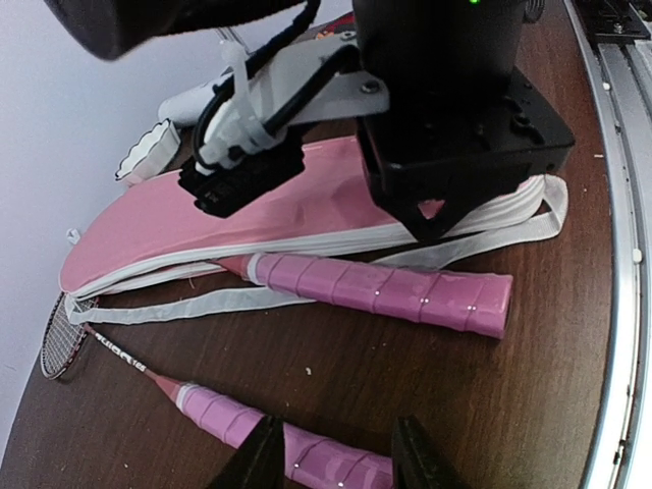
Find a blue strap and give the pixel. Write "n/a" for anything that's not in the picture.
n/a
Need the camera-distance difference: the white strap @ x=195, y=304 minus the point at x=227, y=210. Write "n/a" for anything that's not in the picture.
0.135 m
